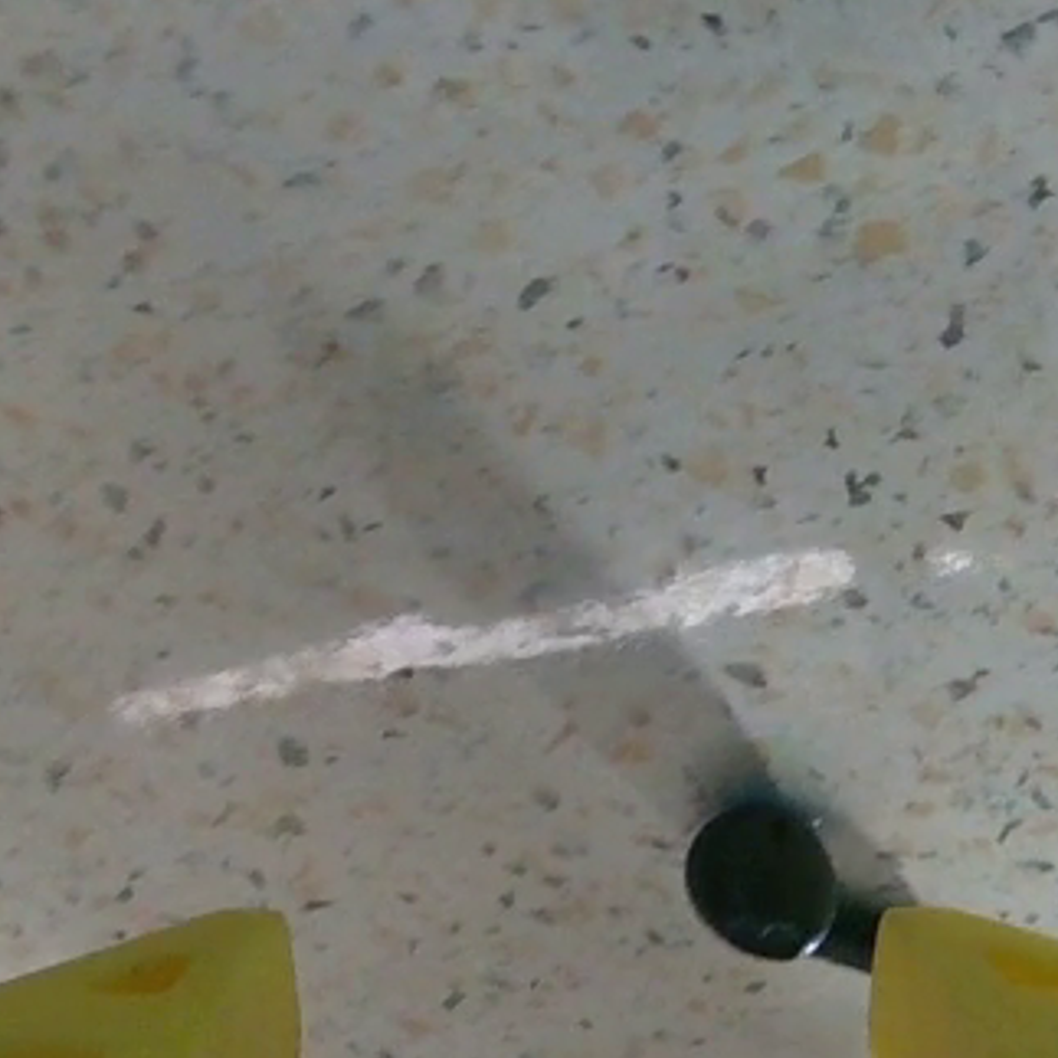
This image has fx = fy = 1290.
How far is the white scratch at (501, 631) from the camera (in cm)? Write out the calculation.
Real size: about 7.8 cm
Endpoints: (129, 695), (852, 571)
Size in the image = sqrt((852 - 129)^2 + (695 - 571)^2) = 734 px
Distance from the camera = focal length * real size / size in the image = 1290 * 7.8 / 734 = 13.7 cm
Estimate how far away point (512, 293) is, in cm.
11.4
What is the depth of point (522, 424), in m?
0.12
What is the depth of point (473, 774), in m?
0.14
